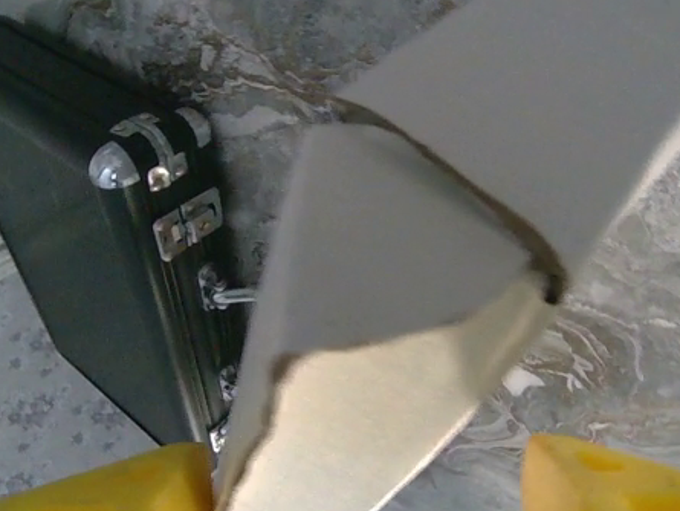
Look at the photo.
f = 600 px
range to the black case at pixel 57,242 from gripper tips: 12.8 inches
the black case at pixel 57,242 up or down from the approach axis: down
